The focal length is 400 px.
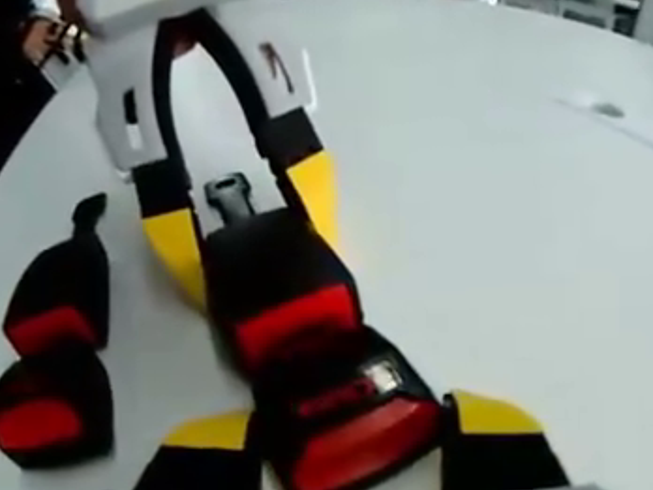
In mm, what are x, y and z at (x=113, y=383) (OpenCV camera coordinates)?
(-94, 62, 150)

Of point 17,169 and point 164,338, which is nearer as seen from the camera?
point 164,338

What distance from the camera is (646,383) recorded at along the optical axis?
11.8cm

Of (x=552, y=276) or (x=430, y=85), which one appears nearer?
(x=552, y=276)

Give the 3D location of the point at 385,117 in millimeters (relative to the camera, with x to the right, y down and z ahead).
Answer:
(51, -111, 330)

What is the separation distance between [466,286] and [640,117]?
333mm

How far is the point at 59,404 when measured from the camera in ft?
0.36

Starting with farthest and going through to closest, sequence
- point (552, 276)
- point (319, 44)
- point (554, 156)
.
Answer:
point (319, 44) → point (554, 156) → point (552, 276)

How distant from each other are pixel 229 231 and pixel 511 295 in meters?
0.13

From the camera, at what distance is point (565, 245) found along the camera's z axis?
7.38 inches

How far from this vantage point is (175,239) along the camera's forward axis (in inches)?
6.29

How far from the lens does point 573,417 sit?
0.386 feet

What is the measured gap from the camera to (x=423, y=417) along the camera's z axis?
10.0cm

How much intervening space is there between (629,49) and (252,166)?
0.80m

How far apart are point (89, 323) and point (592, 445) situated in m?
0.21

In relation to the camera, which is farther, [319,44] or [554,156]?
[319,44]

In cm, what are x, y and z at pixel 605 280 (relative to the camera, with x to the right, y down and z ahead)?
(14.0, 1.9, 16.4)

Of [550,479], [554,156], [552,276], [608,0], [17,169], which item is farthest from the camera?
[608,0]

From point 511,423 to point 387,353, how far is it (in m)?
0.04

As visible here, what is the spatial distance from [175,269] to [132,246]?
8.1 cm

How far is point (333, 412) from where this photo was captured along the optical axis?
0.10m

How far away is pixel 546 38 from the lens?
0.57 metres

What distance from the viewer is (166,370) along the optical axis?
15.5cm
